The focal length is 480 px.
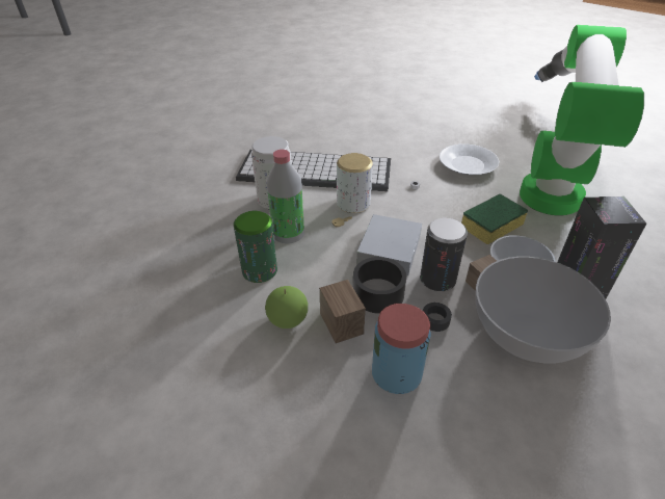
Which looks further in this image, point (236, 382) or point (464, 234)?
point (464, 234)

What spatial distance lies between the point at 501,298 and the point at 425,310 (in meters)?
0.135

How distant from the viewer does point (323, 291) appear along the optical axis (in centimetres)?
77.6

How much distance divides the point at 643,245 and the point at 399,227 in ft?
1.593

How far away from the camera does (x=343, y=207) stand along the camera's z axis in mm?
1033

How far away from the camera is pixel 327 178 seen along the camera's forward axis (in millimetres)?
1117

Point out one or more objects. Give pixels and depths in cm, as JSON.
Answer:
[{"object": "can", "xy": [256, 245], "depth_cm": 81.9}, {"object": "sponge", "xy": [494, 218], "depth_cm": 95.8}, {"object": "box", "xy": [391, 240], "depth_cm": 91.8}, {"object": "bowl", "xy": [540, 309], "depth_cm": 81.6}]

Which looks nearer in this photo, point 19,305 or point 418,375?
point 418,375

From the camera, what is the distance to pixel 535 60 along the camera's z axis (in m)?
1.694

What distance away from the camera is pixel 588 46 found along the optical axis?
1.082m

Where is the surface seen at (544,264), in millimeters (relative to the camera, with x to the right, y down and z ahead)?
(356, 25, 803)

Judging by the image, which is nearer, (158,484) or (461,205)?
(158,484)

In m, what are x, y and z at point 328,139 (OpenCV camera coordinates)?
(-0.010, -0.293, 1.282)

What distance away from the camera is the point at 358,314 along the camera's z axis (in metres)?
0.752

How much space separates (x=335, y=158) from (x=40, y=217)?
0.671 m

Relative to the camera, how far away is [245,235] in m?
0.804

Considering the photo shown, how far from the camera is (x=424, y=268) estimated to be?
0.849m

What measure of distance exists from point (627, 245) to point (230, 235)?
71.0cm
